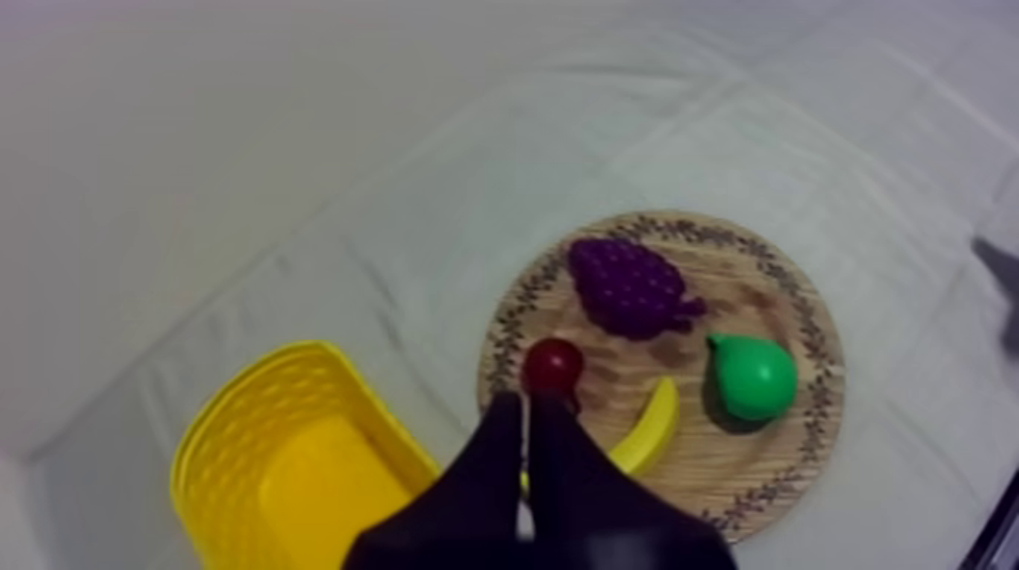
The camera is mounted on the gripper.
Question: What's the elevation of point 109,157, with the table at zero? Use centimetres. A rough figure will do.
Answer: Its height is 21 cm.

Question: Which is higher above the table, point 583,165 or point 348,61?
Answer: Point 348,61 is higher.

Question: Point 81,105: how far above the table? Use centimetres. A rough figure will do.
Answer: It's 27 cm up.

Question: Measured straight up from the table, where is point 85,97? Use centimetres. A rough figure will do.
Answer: Its height is 28 cm.

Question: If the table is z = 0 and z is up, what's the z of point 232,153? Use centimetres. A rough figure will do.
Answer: Its height is 12 cm.

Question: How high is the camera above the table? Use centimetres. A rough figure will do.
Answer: It's 48 cm up.

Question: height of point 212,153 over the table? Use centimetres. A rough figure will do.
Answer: Its height is 14 cm.

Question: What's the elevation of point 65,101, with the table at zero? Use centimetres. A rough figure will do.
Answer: Its height is 29 cm.

